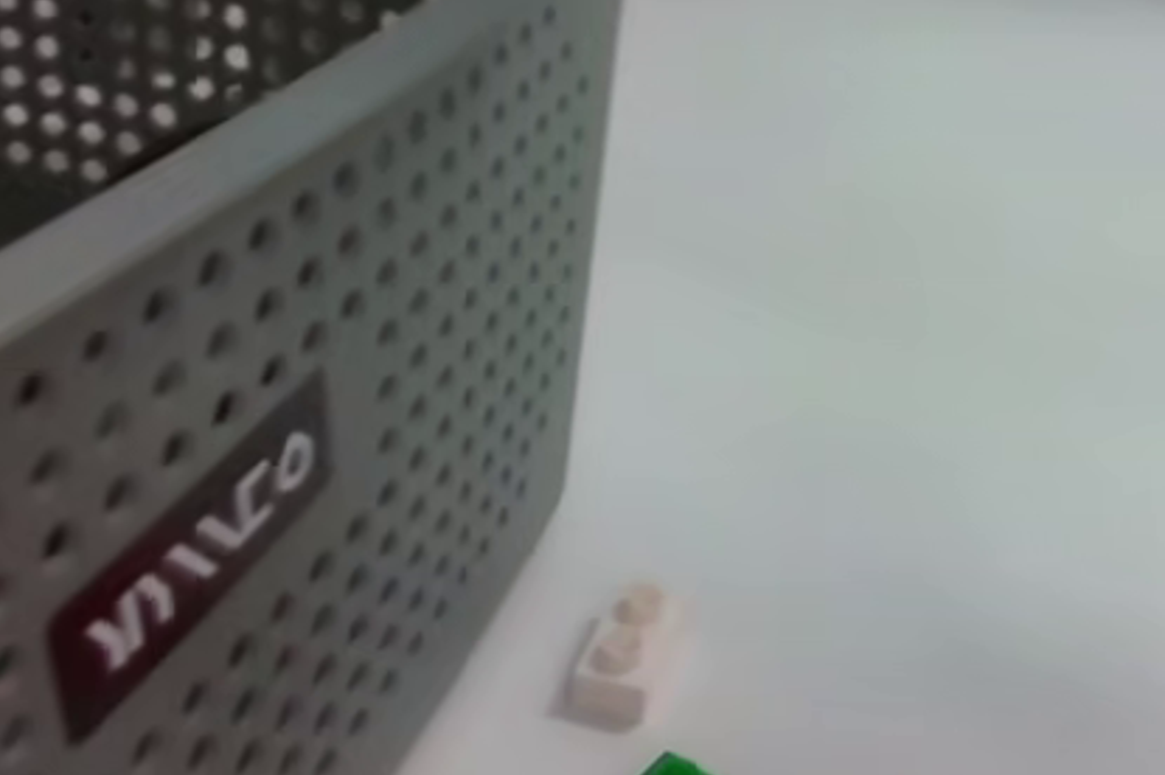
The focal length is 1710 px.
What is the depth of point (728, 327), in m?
0.481
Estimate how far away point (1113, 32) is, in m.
0.720
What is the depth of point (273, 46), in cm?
39.4
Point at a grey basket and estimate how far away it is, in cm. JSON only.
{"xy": [254, 374], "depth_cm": 22.1}
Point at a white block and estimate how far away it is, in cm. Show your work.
Position in the image: (621, 666)
Opposite edges: (593, 724), (660, 591)
Span in pixels = √((660 - 593)² + (724 - 591)²) = 149 px
True span ≈ 3.2 cm
Depth = focal length × true span / span in pixels = 1710 × 3.2 / 149 = 36.7 cm
